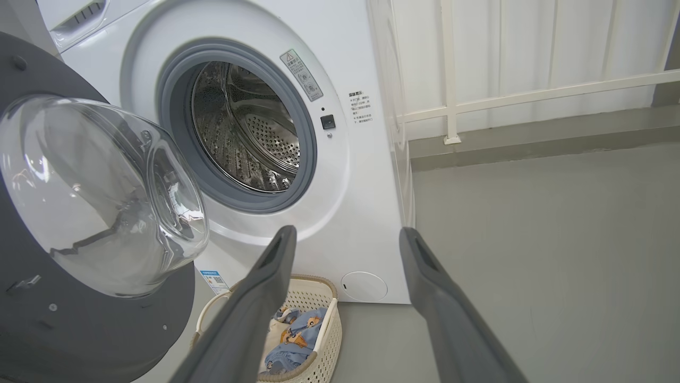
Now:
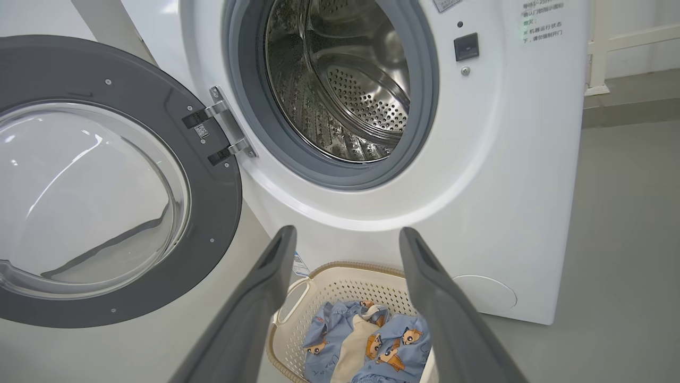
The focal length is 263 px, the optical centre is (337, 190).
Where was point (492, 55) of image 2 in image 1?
[342, 127]
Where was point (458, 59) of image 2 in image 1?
[324, 128]
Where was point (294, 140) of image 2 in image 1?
[215, 173]
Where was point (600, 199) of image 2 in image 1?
[449, 217]
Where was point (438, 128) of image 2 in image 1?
[318, 169]
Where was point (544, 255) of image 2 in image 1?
[392, 251]
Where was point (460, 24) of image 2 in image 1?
[323, 109]
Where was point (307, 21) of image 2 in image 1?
[228, 78]
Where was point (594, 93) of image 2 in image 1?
[451, 143]
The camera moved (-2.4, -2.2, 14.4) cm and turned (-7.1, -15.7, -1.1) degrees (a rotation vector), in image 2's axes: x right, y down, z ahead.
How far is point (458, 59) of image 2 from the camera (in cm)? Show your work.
In image 1: (324, 128)
Lens distortion: small
Corrected for the turn = (324, 128) rotated by (7.1, 15.7, 1.1) degrees = (400, 91)
Parallax in x = 400 - 458 = -58 px
Pixels from centre = 400 - 337 = 63 px
Depth = (focal length × move right - pixels from centre × move ahead) / parallax = (263 × (-2.4) - 63 × 14.4) / (-58) = (-631.2 - 907.2) / (-58) = -1538.4 / (-58) = 26.5 cm
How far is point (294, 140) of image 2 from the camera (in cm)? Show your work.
In image 1: (215, 173)
Lens distortion: small
Corrected for the turn = (215, 173) rotated by (7.1, 15.7, 1.1) degrees = (294, 141)
Parallax in y = 141 - 140 = 1 px, too small to triangulate
Depth ≈ 50.3 cm
